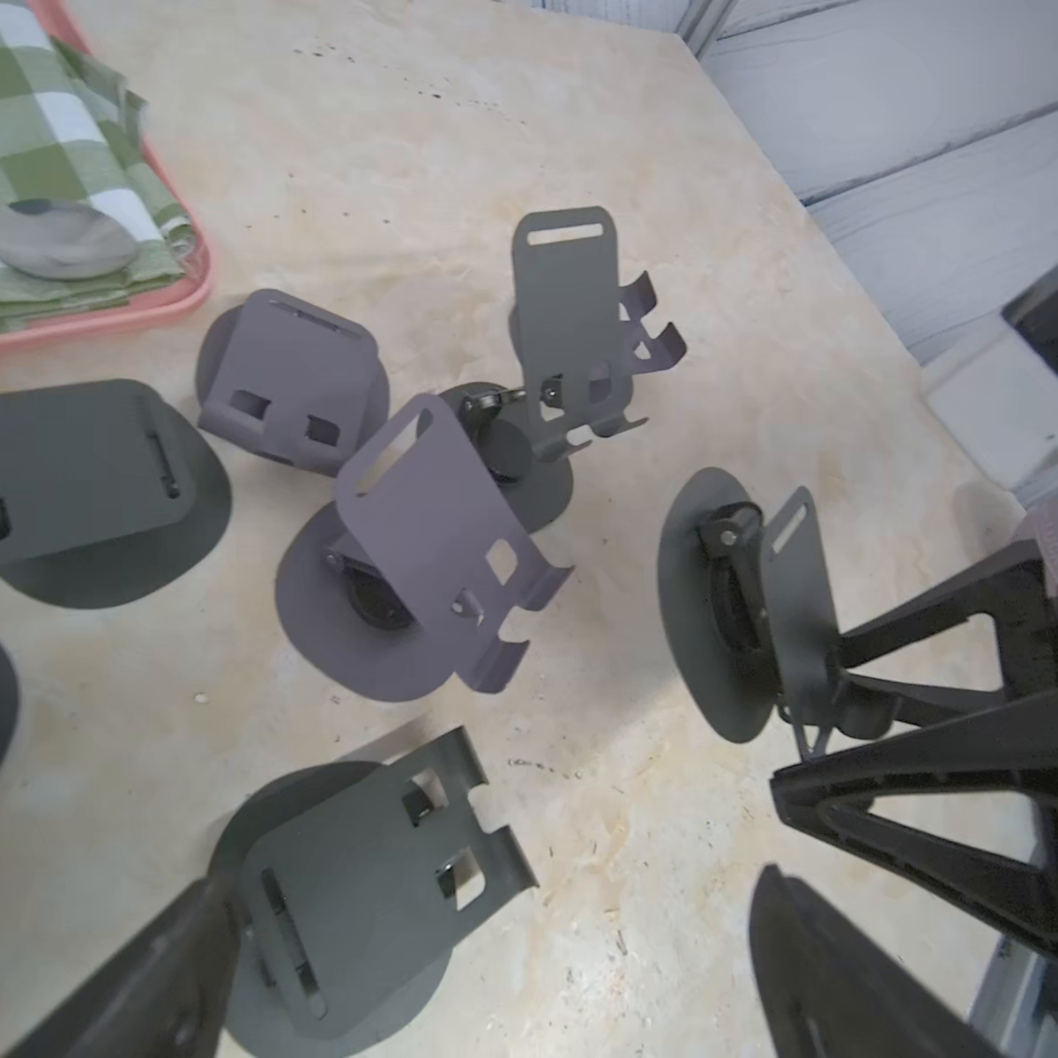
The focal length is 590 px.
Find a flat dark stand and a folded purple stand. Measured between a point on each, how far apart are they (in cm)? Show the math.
Flat dark stand: at (34, 477), depth ~ 18.9 cm
Folded purple stand: at (289, 386), depth ~ 24.3 cm
Offset in the image plane ~ 7.7 cm
Depth offset = 24.3 - 18.9 = 5.4 cm
Straight-line distance = sqrt(offset in the image plane**2 + depth offset**2) = sqrt(7.7**2 + 5.4**2) = 9.4 cm
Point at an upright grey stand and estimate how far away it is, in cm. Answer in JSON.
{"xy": [566, 313], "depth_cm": 23.1}
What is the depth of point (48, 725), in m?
0.180
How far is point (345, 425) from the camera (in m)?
0.246
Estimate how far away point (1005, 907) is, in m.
0.143
